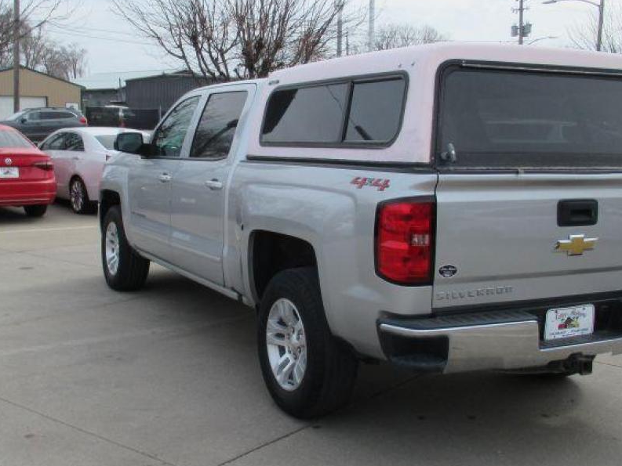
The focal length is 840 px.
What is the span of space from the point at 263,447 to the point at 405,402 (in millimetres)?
1085

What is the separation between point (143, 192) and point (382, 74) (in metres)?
3.22

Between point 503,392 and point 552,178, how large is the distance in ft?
5.64

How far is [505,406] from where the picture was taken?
16.1 feet

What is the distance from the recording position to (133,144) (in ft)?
22.3

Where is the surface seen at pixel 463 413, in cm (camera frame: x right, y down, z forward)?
(88, 103, 480)

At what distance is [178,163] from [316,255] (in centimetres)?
240

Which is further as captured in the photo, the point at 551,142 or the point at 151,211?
the point at 151,211

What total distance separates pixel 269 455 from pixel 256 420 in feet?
1.61

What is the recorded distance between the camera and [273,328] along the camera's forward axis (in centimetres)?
479

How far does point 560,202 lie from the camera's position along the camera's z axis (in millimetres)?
4009

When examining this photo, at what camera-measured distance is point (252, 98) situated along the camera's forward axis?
5560mm

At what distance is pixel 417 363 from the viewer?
12.3ft

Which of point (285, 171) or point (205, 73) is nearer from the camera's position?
point (285, 171)

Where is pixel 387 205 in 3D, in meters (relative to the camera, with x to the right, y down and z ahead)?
(0.34, -0.12, 3.74)

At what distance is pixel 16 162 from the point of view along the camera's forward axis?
39.6 ft

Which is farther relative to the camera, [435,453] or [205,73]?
[205,73]

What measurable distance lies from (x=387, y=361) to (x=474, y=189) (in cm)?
90

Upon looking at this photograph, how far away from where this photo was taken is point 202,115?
6230 millimetres

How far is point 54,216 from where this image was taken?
1341cm

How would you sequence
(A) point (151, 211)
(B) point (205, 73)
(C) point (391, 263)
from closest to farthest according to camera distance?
(C) point (391, 263) → (A) point (151, 211) → (B) point (205, 73)

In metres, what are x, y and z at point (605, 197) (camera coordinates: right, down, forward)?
(1.47, -0.18, 4.15)

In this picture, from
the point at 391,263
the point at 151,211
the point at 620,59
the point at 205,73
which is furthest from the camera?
the point at 205,73
